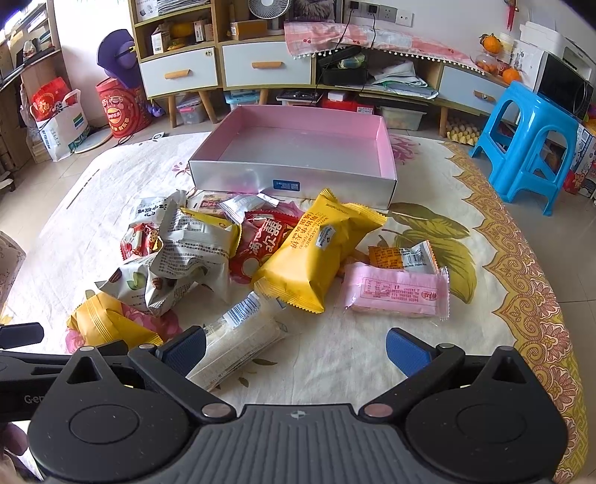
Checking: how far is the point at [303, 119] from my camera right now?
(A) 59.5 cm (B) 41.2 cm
B
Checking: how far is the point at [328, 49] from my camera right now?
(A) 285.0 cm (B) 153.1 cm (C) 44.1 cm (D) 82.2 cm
D
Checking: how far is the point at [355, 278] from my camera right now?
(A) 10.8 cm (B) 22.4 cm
B
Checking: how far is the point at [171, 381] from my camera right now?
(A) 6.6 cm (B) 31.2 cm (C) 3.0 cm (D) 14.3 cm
A
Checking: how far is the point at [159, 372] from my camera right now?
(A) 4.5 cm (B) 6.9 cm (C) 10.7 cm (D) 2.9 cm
B
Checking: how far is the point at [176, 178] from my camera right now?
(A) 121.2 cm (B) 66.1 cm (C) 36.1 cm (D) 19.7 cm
C
